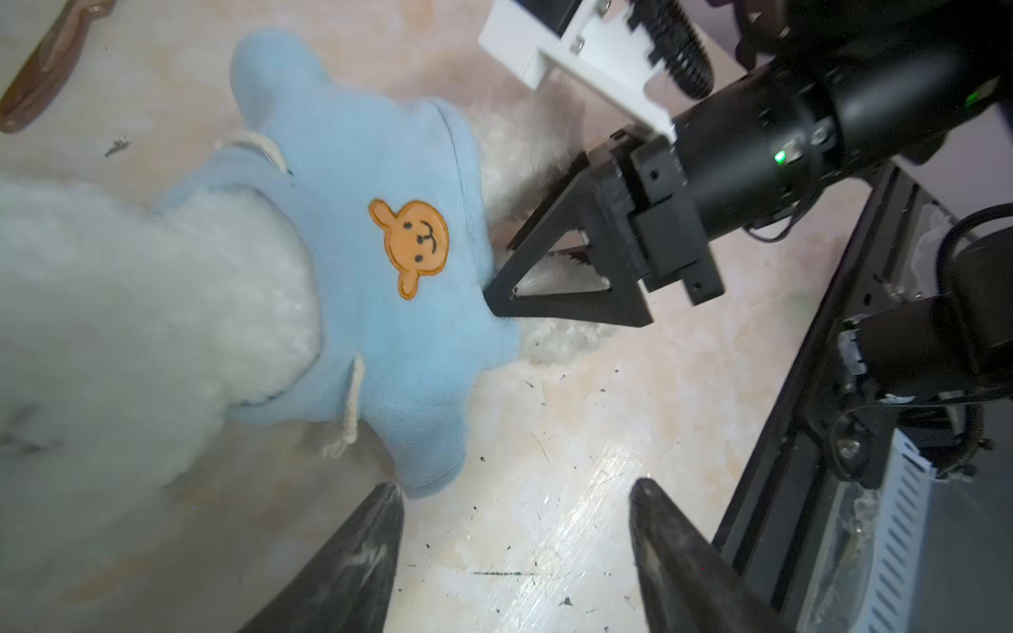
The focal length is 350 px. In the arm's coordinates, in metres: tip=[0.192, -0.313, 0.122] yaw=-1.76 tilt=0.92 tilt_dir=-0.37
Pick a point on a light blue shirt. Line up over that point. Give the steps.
Light blue shirt: pixel (384, 219)
Going straight down, the gripper lands at: (459, 492)
Gap right in the image ≈ -0.046 m
Gap up in the image ≈ 0.090 m
Image right, in the arm's axes = (cos(yaw), sin(yaw)) = (cos(-1.76), sin(-1.76)) = (-0.188, -0.982)
Image up, in the arm's axes = (-sin(yaw), cos(yaw)) = (0.982, -0.188)
Move = gap right * image right + gap up * image up = -0.046 * (-0.188, -0.982) + 0.090 * (0.982, -0.188) = (0.097, 0.028) m
Goal = tip + move = (0.192, -0.313) + (0.097, 0.028) = (0.289, -0.285) m
Length of the move = sqrt(0.097^2 + 0.028^2) = 0.101 m
Lined up before moving (within 0.02 m)? 0.101 >= 0.02, so no
